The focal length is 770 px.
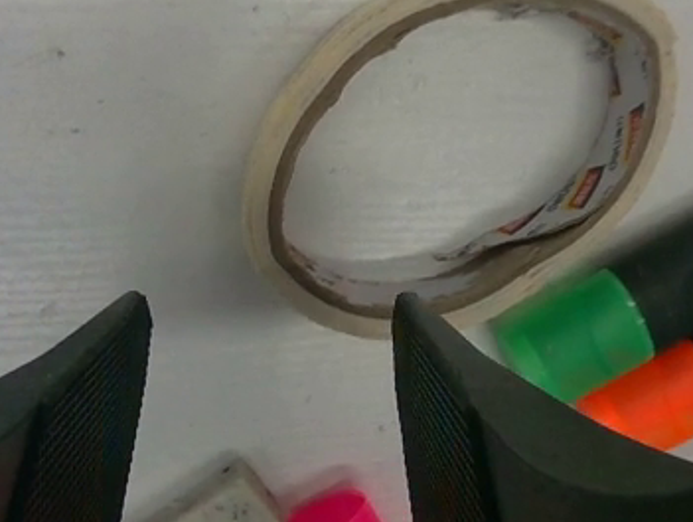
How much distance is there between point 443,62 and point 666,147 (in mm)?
62

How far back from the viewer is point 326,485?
0.683 feet

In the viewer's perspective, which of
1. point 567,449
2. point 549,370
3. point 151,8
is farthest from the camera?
point 549,370

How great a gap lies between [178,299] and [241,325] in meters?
0.017

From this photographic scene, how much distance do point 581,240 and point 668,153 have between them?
3.3 centimetres

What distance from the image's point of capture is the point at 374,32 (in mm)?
170

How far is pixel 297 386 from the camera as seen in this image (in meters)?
0.198

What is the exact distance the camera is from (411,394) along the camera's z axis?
0.117 metres

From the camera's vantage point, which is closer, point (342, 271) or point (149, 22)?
point (149, 22)

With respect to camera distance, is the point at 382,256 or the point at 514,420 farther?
the point at 382,256

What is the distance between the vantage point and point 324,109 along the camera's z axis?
6.94 inches

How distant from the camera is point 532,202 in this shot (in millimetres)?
194

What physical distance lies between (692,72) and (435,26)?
0.217 ft

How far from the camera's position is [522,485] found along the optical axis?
0.067m

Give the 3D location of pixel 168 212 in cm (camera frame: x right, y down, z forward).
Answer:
(-4.2, -1.2, 18.0)

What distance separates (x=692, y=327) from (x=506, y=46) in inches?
3.27

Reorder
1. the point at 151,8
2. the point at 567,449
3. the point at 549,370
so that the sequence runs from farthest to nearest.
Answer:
the point at 549,370, the point at 151,8, the point at 567,449

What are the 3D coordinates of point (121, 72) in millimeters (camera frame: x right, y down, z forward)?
(-51, -43, 170)

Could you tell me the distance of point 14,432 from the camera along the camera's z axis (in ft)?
0.274

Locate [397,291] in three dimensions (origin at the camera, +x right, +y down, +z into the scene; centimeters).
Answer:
(1.2, 0.7, 19.3)

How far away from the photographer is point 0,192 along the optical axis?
17.3 cm

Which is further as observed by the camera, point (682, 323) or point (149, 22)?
point (682, 323)

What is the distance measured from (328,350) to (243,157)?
5.4 centimetres
